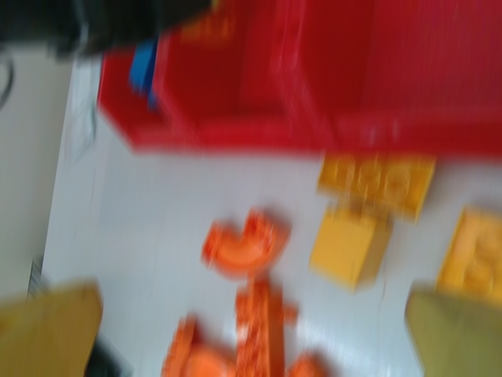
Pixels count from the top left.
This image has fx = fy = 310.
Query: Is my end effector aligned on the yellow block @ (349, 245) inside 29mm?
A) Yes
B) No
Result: B)
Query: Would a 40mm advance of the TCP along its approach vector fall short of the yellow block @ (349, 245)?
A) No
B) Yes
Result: B)
